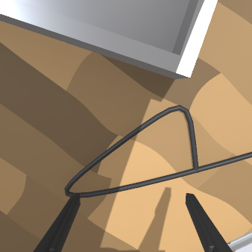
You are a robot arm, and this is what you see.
lens-to-spot at pixel (21,232) distance ... 17.2 cm
lens-to-spot at pixel (10,177) distance ... 16.5 cm
lens-to-spot at pixel (201,94) distance ... 14.5 cm
lens-to-spot at pixel (92,107) distance ... 15.2 cm
lens-to-spot at pixel (136,250) distance ... 17.0 cm
